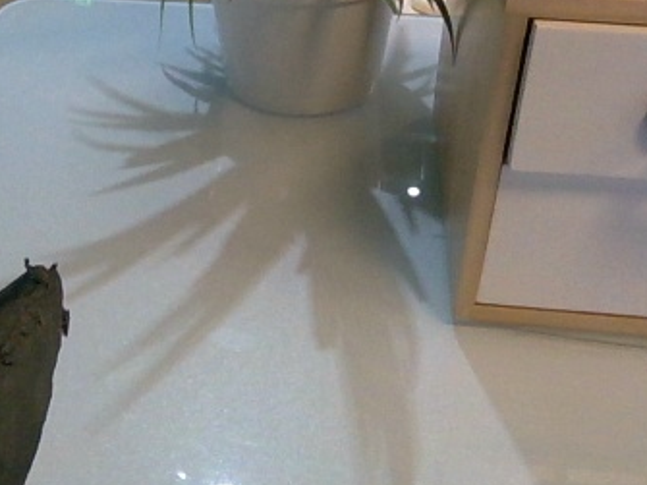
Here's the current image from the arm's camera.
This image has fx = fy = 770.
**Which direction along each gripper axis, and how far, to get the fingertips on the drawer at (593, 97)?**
right by 125 mm, down by 91 mm, forward by 236 mm

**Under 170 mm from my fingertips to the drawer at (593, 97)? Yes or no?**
no

